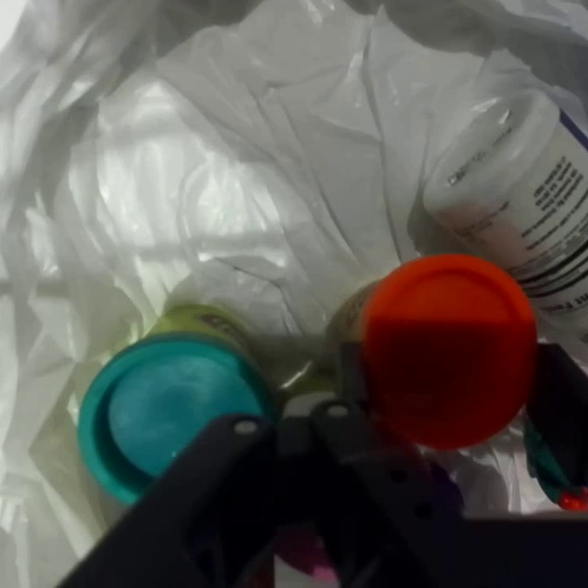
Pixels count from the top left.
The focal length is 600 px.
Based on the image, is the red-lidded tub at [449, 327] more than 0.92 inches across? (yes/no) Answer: yes
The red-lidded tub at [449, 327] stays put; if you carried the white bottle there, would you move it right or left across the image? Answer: left
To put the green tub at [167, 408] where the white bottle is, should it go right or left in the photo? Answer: right
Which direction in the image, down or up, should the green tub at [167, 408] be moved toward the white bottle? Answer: up
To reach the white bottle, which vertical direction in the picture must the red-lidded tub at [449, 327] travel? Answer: up
